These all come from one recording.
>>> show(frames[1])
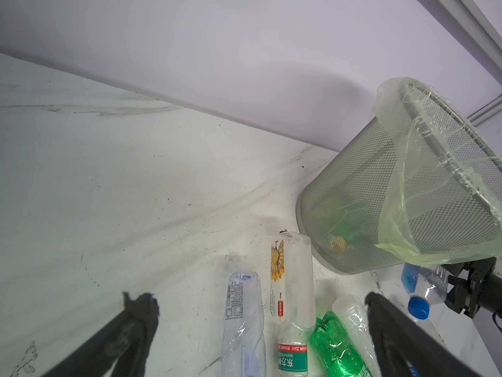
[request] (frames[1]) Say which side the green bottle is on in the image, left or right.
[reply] right
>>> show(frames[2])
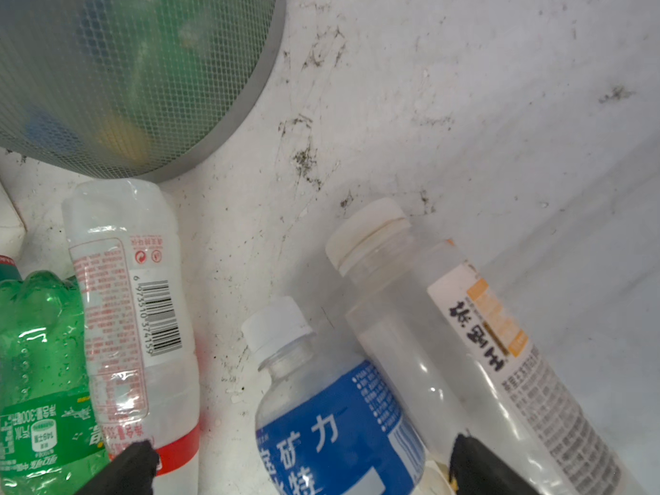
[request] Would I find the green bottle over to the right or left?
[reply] left
